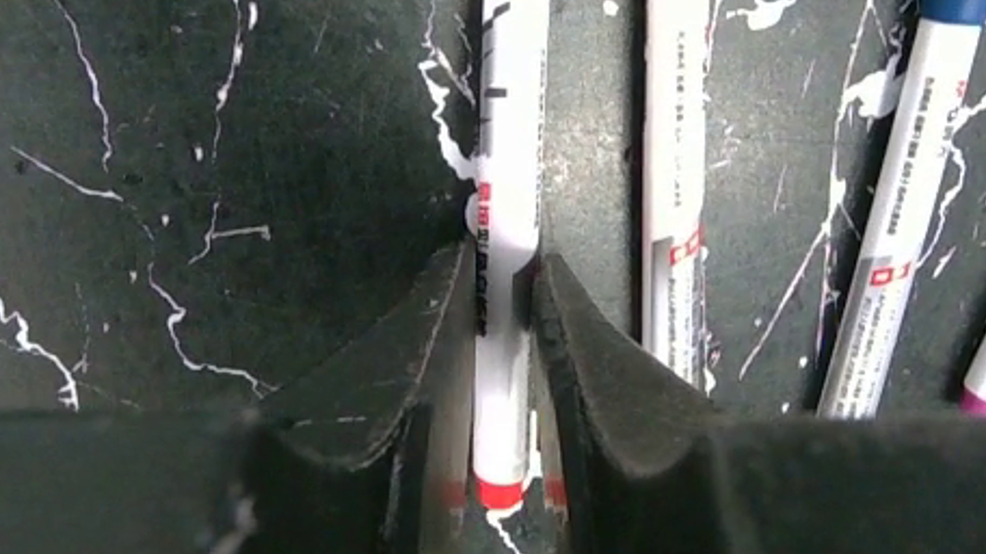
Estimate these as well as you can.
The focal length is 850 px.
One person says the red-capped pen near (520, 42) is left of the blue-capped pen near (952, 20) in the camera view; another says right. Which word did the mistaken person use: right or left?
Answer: right
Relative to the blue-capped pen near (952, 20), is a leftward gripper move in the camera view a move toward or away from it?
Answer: away from
